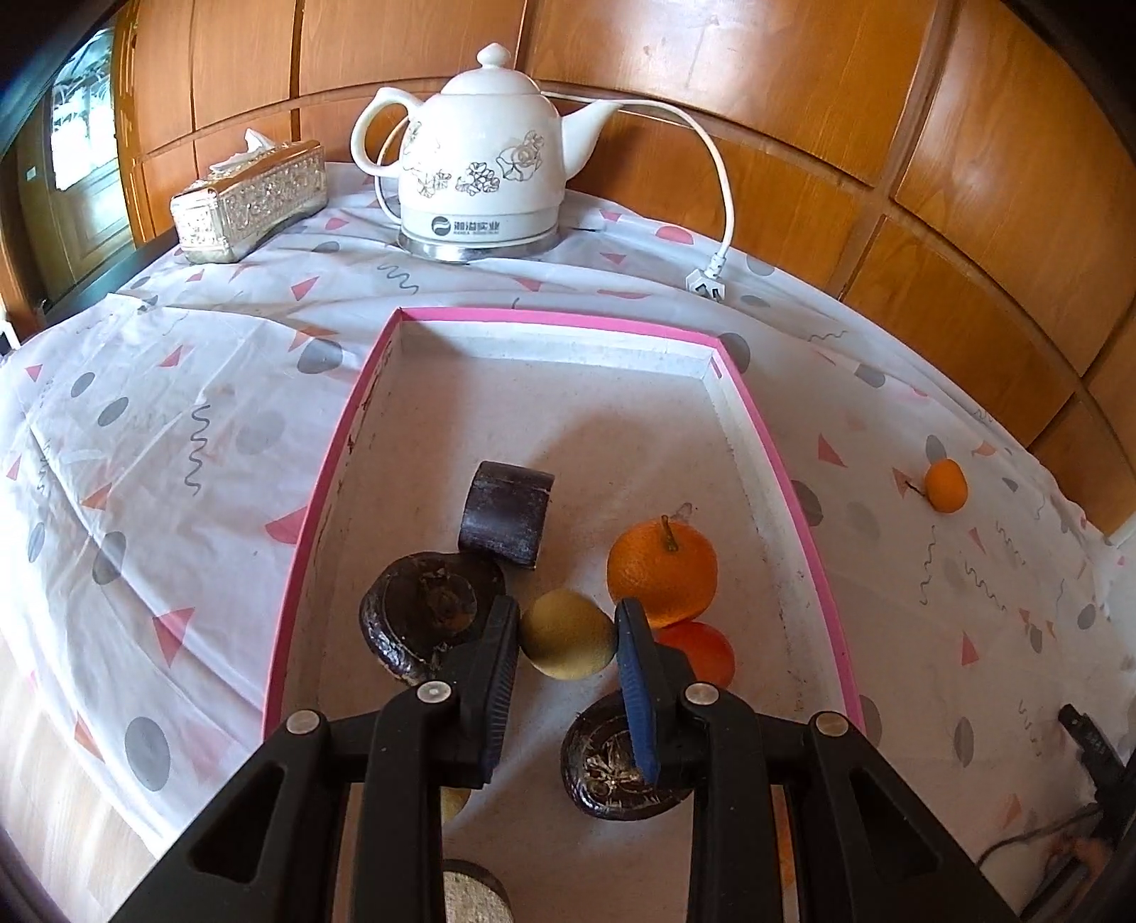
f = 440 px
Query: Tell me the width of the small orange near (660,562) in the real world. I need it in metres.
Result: approx. 0.037 metres
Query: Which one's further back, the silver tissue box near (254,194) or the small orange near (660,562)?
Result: the silver tissue box
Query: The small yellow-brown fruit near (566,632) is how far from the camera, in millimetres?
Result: approx. 106 millimetres
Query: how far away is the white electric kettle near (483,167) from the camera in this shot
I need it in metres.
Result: approx. 0.250 metres
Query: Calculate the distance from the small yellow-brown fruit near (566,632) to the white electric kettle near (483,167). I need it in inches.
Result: approx. 12.4 inches
